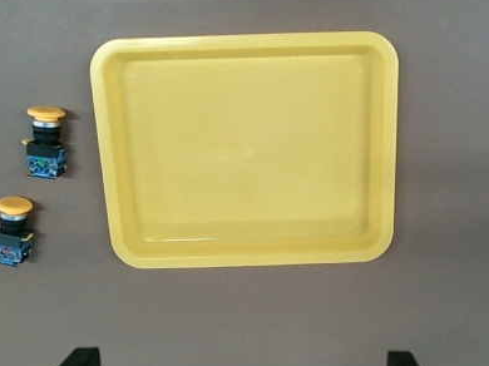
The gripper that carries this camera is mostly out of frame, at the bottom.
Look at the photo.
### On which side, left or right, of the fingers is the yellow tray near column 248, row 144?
Left

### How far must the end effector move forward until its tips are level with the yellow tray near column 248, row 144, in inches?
16.3 in

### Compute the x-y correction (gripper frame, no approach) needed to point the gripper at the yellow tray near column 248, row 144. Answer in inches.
Left by 0.9 in / up by 2.3 in

